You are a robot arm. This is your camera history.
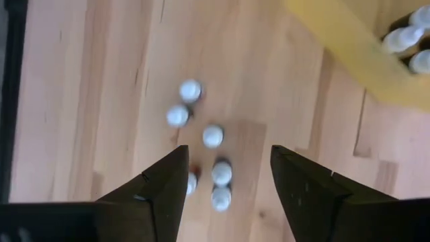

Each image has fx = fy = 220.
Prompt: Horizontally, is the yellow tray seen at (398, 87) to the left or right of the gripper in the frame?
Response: right

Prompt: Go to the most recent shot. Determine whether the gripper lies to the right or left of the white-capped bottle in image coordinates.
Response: left

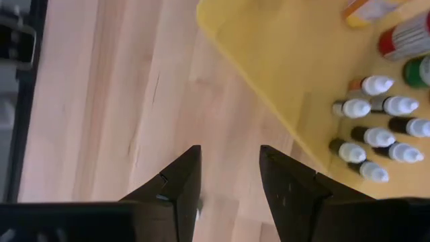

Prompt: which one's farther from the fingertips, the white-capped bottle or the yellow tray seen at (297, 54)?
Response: the yellow tray

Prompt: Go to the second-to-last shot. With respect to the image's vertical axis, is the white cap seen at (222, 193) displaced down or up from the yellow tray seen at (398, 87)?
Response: down

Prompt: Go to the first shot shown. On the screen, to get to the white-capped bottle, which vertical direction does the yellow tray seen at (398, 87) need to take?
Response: up

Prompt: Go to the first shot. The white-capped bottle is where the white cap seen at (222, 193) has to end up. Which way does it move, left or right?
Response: right

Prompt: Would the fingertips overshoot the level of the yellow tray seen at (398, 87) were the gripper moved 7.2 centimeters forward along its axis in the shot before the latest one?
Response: no

